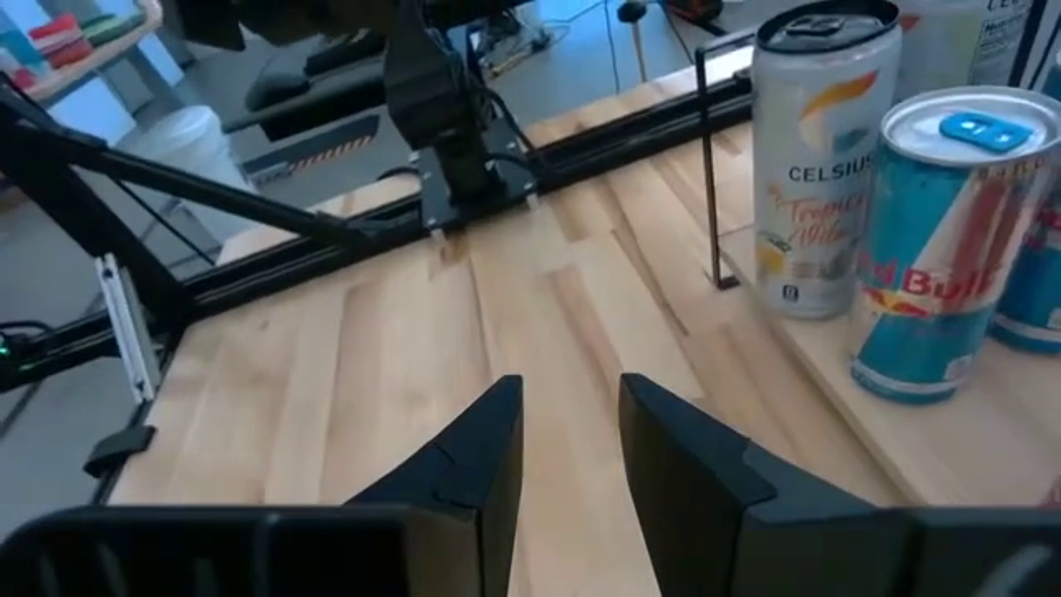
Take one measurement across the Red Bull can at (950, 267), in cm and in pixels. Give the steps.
Physical size ≈ 13.6 cm
Edge pixels: (930, 401), (979, 87)
Size in the image = √((979 − 930)² + (401 − 87)²) = 318 px
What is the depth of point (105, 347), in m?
0.60
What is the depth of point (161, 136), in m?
2.21
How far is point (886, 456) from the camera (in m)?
0.25
